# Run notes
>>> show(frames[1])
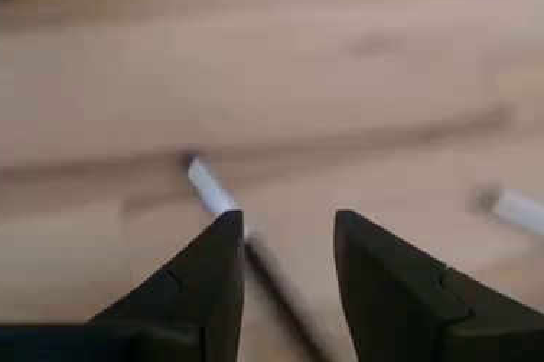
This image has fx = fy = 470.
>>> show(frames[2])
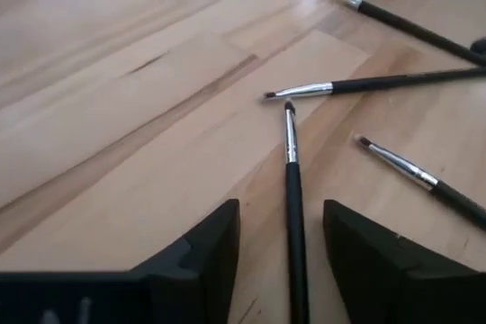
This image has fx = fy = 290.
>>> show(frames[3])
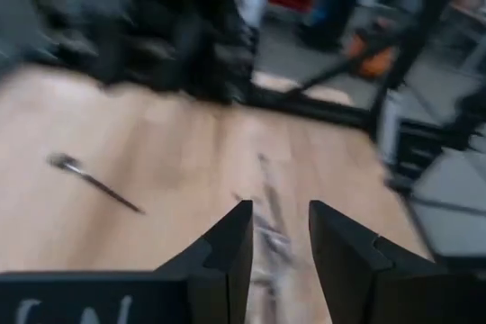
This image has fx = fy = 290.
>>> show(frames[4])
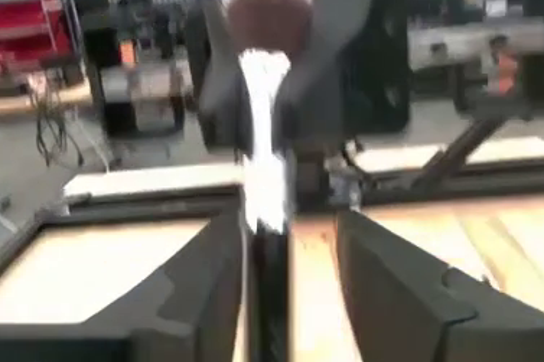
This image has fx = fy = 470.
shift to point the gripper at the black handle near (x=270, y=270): Left: 0.6 cm / down: 0.2 cm.
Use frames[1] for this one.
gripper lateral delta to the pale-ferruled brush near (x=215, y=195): Left: 2.2 cm.
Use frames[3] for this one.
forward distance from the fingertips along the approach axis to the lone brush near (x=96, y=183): 26.2 cm.
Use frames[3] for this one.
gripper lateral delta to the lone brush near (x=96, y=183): Left: 22.7 cm.
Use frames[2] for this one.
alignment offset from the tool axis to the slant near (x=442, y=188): Right: 6.6 cm / up: 0.6 cm.
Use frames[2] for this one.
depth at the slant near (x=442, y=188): 11.8 cm.
